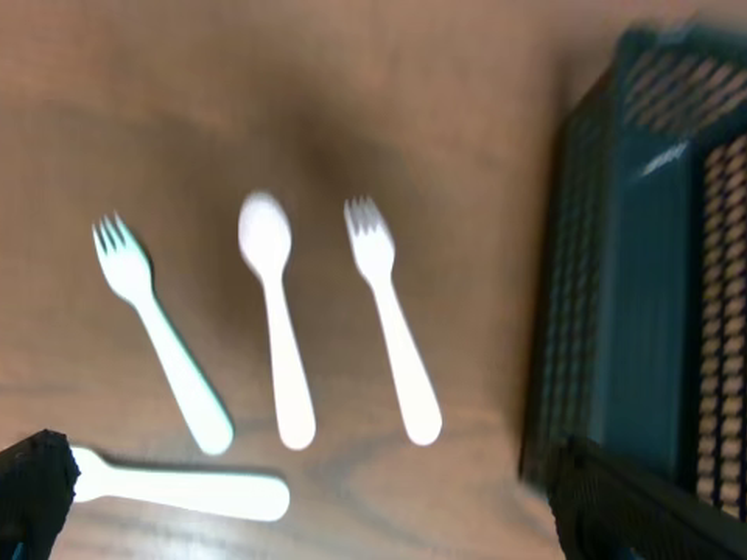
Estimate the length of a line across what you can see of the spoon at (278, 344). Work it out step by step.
Physical size ~ 16.5 cm
Edges: (259, 191), (292, 449)
Size in the image = sqrt((292 - 259)**2 + (449 - 191)**2) = 260 px
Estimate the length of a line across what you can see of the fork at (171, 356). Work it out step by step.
Physical size ~ 16.3 cm
Edges: (102, 220), (220, 453)
Size in the image = sqrt((220 - 102)**2 + (453 - 220)**2) = 261 px
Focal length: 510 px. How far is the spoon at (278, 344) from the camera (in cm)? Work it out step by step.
Depth = focal length * physical size / size in the image = 510 * 16.5 / 260 = 32.4 cm
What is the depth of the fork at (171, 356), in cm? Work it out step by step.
Depth = focal length * physical size / size in the image = 510 * 16.3 / 261 = 31.9 cm
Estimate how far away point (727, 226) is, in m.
0.33
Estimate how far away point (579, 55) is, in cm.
38.3
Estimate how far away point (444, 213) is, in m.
0.35
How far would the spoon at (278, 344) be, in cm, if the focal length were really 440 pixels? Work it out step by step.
Depth = focal length * physical size / size in the image = 440 * 16.5 / 260 = 27.9 cm
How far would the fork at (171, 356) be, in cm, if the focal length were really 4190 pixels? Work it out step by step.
Depth = focal length * physical size / size in the image = 4190 * 16.3 / 261 = 261.7 cm
